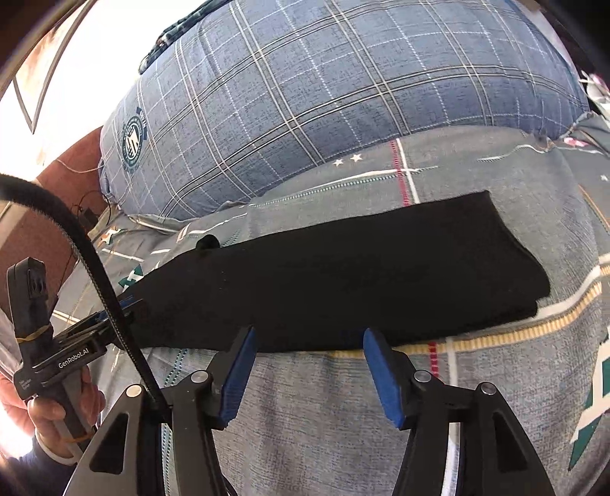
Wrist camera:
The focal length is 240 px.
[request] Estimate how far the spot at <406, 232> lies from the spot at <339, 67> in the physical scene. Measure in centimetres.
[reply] 29.9 cm
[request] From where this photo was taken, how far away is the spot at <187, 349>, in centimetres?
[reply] 21.0 cm
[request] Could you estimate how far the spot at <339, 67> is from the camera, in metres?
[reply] 0.261 m
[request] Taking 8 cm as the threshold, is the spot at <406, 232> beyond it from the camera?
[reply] yep
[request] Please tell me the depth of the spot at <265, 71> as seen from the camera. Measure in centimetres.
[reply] 28.7 cm
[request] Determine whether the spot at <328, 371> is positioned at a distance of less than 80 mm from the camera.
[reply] nope
